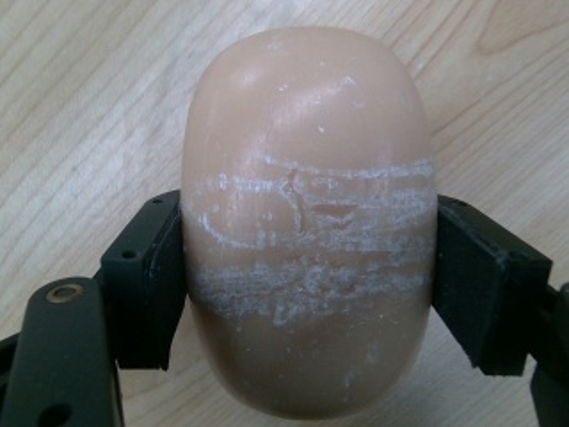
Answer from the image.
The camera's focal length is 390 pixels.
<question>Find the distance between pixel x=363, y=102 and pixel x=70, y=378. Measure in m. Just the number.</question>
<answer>0.060</answer>
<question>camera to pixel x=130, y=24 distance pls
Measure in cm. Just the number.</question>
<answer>10.5</answer>
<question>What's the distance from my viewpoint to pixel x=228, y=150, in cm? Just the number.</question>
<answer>6.7</answer>
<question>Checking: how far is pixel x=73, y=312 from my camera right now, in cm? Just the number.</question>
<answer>5.9</answer>
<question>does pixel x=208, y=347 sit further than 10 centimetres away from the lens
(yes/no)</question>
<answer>No</answer>
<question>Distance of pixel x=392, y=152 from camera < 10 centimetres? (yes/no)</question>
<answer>Yes</answer>
